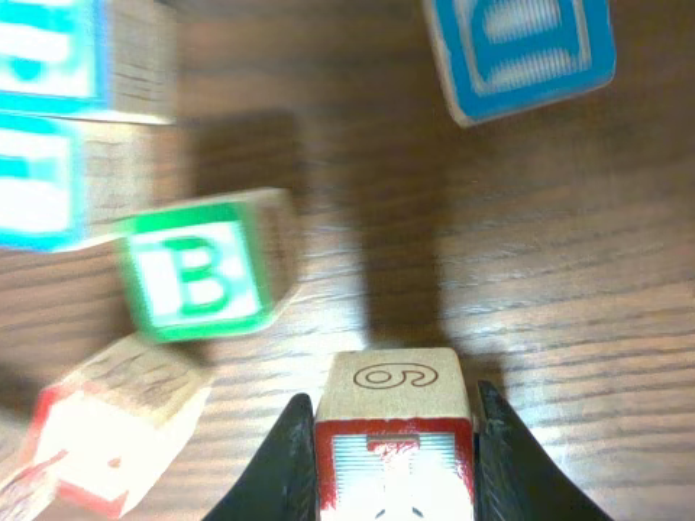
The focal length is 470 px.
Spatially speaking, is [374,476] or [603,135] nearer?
[374,476]

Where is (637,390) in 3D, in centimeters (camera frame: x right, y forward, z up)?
(8.3, 12.8, -3.7)

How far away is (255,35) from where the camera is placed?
0.404 ft

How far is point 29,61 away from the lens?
0.339 feet

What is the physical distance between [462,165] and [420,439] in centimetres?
7.3

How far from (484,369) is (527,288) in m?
0.027

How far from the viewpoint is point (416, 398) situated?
0.273 feet

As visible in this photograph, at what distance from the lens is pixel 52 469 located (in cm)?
13.0

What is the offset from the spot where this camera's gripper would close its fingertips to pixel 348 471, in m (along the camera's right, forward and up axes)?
(-0.006, -0.017, 0.000)

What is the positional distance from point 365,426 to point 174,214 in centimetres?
6.3

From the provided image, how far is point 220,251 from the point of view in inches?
4.18

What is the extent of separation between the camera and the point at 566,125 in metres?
0.115

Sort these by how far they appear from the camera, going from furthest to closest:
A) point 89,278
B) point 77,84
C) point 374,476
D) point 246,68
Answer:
1. point 89,278
2. point 246,68
3. point 77,84
4. point 374,476

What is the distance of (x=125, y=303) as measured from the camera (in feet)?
0.490

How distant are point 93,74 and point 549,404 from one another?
14.3 cm

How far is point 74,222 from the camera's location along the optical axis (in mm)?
113

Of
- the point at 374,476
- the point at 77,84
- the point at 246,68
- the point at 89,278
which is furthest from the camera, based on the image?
the point at 89,278

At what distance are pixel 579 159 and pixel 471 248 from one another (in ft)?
0.117

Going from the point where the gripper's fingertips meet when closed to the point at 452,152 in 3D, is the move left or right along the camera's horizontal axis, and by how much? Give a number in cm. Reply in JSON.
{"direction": "right", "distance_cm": 2.1}

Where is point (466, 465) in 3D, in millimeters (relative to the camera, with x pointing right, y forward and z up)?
(20, 76, -34)

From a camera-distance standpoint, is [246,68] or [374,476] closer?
[374,476]

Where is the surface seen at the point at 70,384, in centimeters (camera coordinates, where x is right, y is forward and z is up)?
(-7.0, 12.4, -3.2)

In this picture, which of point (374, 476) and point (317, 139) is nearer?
point (374, 476)

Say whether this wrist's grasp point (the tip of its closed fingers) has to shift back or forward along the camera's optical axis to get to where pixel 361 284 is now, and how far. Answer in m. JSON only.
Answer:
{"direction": "forward", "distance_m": 0.040}

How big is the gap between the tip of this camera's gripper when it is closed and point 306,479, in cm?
2.8

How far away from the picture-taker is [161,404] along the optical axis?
130 mm

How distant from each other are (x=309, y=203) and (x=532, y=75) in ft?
0.220
